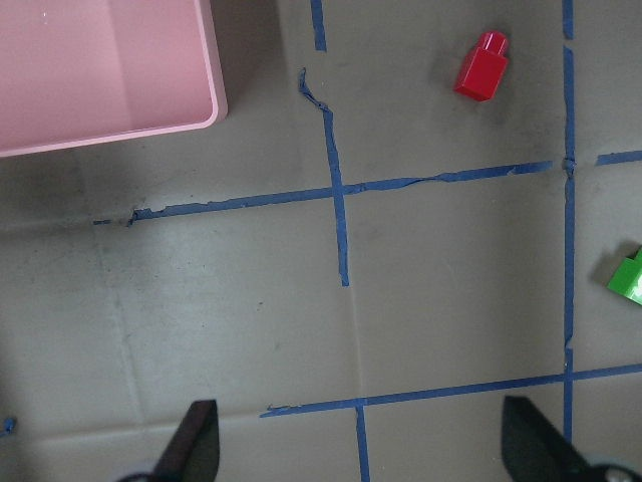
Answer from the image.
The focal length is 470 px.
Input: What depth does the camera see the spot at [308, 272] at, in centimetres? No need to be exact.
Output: 49
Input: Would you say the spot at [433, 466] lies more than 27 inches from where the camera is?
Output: No.
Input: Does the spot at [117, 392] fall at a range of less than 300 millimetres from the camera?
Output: No.
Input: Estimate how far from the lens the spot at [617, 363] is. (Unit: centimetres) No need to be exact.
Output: 52
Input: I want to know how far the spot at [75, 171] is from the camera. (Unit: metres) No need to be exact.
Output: 0.46
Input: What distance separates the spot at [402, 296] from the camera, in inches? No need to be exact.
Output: 20
